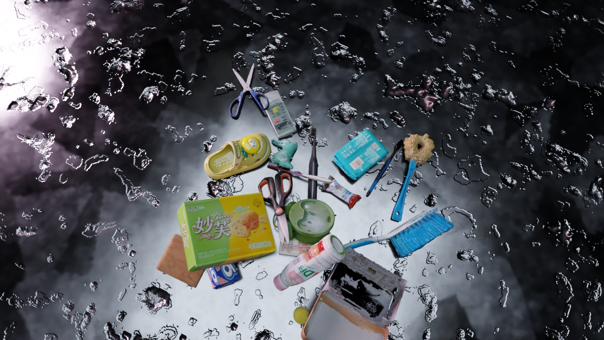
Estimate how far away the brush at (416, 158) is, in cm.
117.0
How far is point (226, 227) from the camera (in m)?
1.020
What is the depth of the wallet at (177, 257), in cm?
111.0
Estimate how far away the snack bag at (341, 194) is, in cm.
115.7
